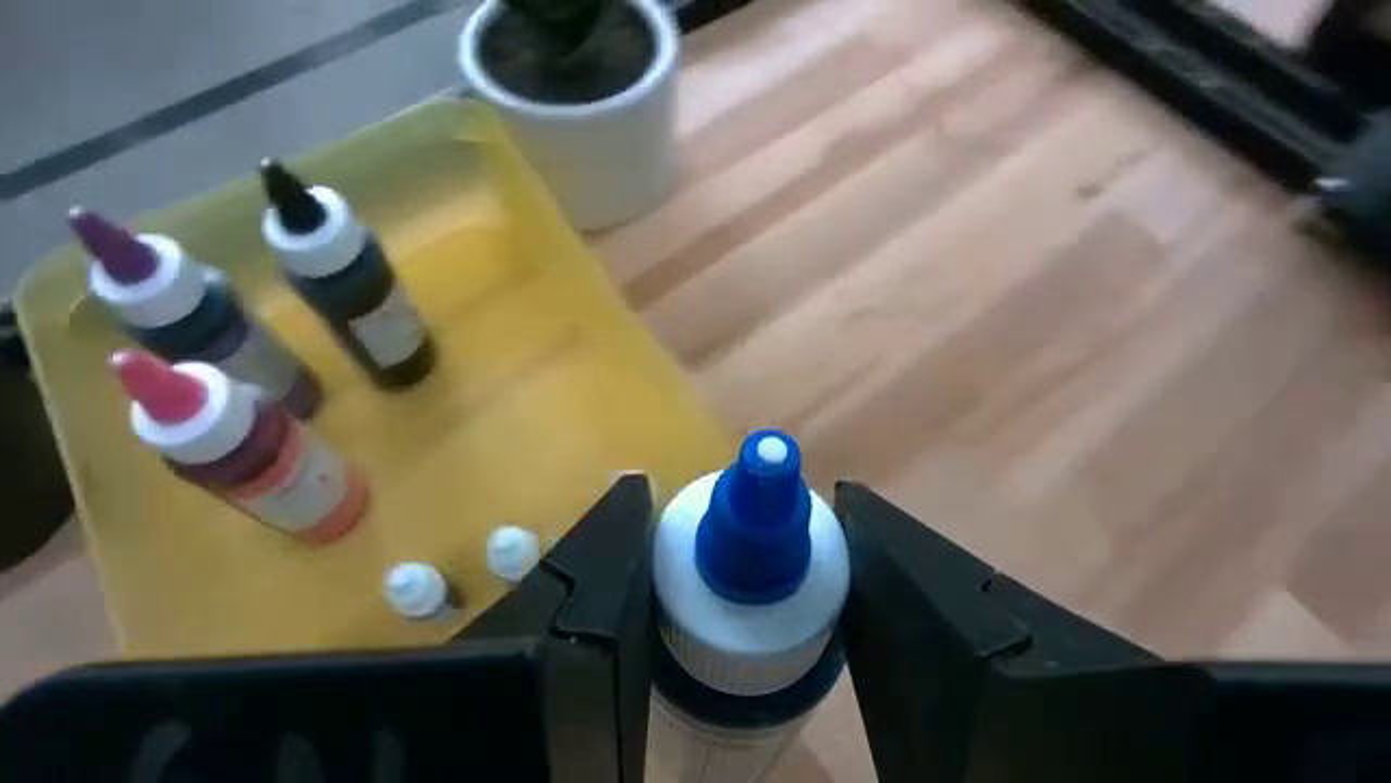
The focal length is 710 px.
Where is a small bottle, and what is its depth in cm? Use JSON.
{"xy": [327, 246], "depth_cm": 23.3}
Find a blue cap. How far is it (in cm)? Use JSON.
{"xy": [750, 533], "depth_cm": 7.9}
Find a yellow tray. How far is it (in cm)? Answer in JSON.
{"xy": [557, 403], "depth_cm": 31.3}
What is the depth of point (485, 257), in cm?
34.6
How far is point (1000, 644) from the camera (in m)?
0.061
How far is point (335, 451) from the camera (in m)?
0.273
